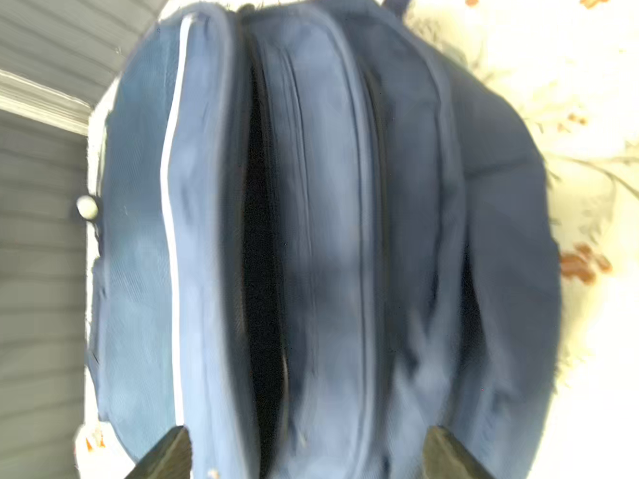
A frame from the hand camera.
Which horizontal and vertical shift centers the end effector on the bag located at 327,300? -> Shift 8 mm to the right and 20 mm up.
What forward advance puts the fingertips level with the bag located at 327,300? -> 40 mm.
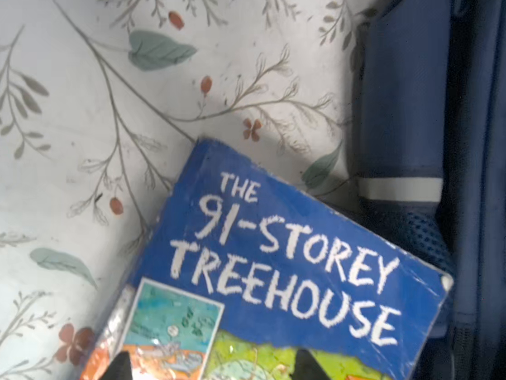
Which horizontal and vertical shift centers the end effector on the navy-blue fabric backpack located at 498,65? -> Shift 136 mm to the right and 74 mm up.
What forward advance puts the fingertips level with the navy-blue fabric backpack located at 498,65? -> 87 mm.
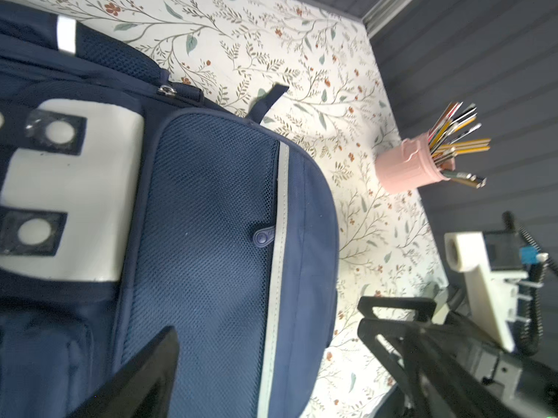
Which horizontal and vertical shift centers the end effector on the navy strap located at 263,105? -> Shift 35 mm to the left and 32 mm up.
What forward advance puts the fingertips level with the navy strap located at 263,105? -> 347 mm.
